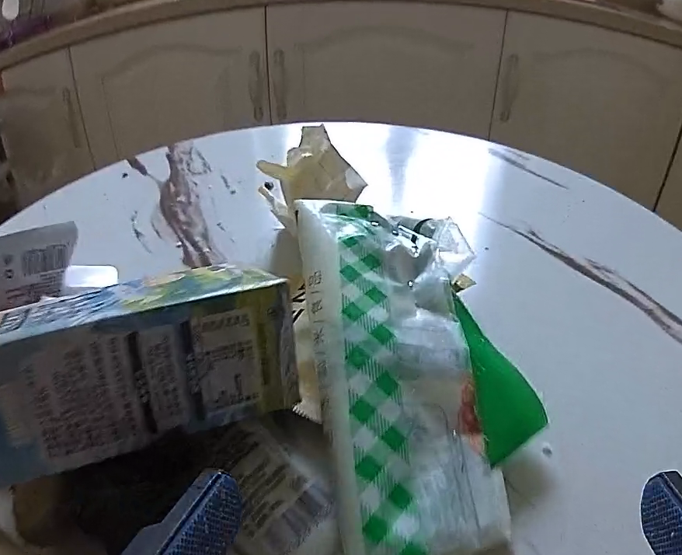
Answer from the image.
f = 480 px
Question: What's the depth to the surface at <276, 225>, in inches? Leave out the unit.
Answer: 10.2

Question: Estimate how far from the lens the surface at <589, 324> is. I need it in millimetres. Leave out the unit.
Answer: 186

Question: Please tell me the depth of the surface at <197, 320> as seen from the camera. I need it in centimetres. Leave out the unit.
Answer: 12.1

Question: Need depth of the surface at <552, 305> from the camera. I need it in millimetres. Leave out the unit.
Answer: 197

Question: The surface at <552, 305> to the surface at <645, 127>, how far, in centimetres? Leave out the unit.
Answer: 88.8

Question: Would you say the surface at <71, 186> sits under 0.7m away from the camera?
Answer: yes

